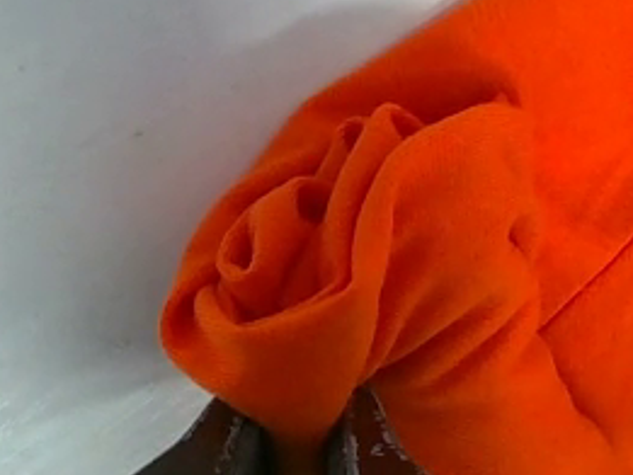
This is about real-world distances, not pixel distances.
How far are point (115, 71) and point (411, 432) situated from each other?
75mm

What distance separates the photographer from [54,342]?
144 millimetres

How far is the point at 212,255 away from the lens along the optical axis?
0.451 ft

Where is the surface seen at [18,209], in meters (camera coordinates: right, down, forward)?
(-0.041, -0.004, 0.132)

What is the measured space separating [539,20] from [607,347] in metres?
0.063

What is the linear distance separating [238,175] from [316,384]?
0.111ft

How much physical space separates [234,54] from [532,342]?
71 millimetres

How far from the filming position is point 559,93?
14.8 cm

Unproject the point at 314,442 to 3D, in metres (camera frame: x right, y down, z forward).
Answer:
(0.000, 0.024, 0.109)

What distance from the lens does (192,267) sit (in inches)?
5.42

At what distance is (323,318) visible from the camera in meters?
0.127

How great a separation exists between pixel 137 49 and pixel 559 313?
0.086m

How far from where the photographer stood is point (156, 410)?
0.514 feet

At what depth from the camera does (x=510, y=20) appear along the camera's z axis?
14.1cm

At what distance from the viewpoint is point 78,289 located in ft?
0.464

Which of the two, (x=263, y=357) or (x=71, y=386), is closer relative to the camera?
(x=263, y=357)

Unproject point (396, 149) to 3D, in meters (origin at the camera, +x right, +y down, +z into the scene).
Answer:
(0.011, -0.012, 0.134)

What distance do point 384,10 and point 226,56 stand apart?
0.079ft

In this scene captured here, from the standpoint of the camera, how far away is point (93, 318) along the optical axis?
0.144 m
